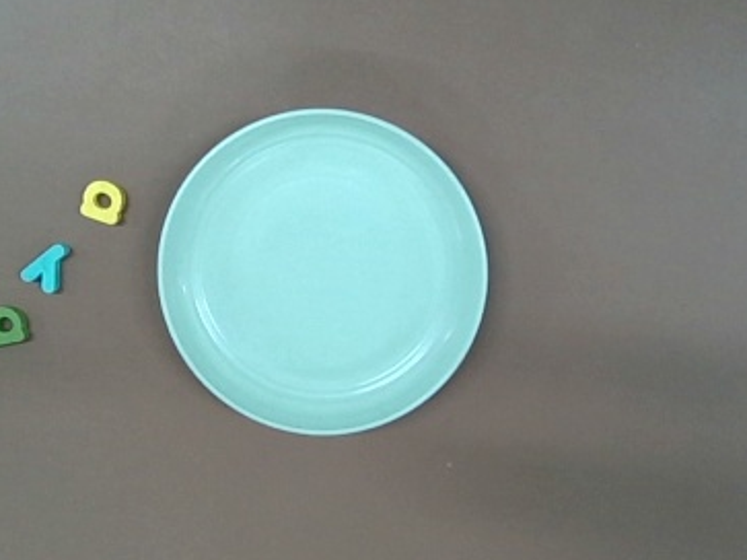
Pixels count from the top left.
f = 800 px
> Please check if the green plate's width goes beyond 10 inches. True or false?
false
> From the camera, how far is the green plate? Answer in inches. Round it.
approximately 20 inches
